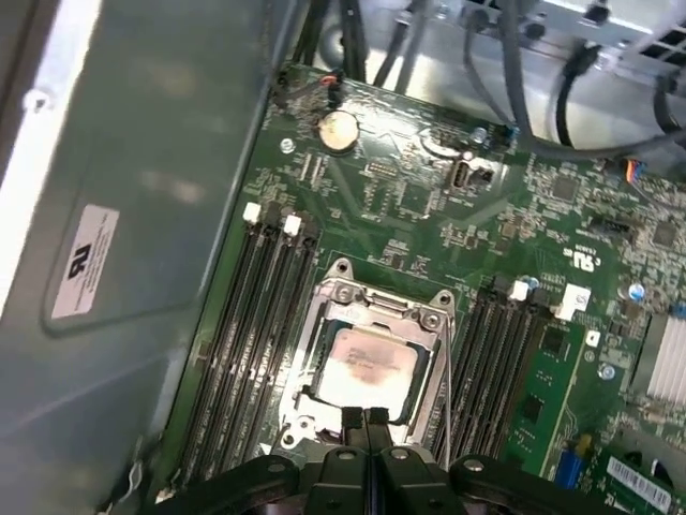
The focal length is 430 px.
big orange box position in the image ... not found
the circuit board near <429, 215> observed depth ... 22.2 centimeters
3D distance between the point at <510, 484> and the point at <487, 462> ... 0.9 centimeters
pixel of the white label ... <85, 263>
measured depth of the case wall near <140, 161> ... 12.3 centimeters
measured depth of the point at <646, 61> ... 23.2 centimeters
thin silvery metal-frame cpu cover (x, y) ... <377, 306>
